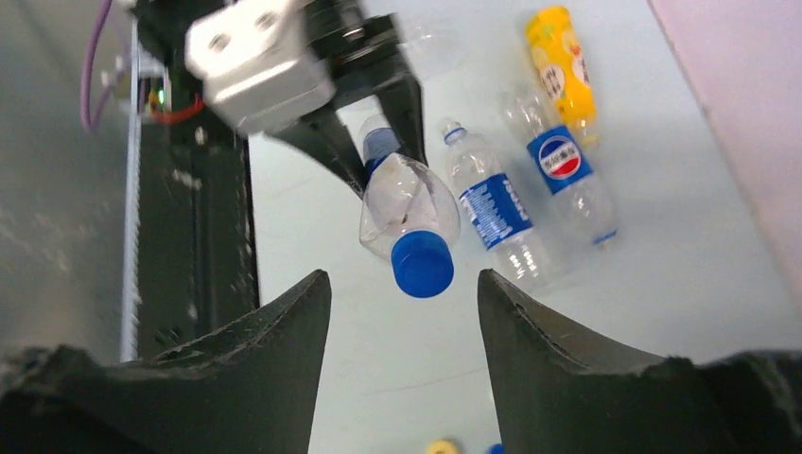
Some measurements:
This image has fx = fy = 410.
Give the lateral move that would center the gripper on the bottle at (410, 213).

right 0.004 m

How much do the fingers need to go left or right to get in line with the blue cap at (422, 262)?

right 0.009 m

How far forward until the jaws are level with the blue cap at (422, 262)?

0.029 m

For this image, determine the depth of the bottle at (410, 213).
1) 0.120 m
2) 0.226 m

2

